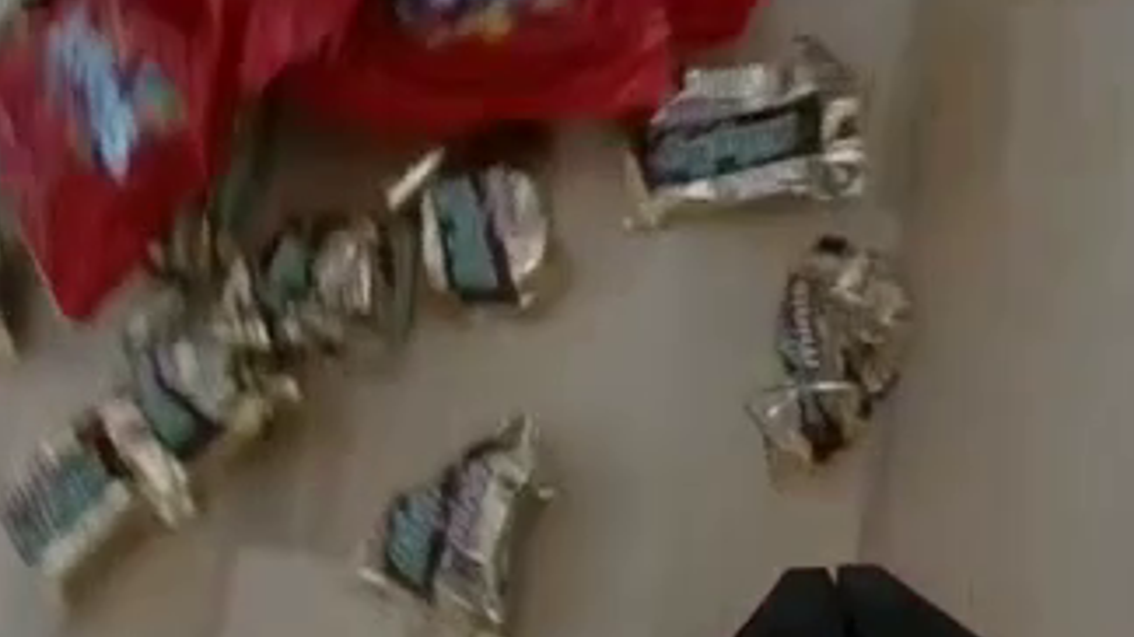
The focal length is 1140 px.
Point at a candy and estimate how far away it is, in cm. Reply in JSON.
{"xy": [453, 530], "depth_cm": 22.5}
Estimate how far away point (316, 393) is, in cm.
24.9
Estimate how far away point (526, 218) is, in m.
0.238
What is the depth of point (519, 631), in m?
0.239
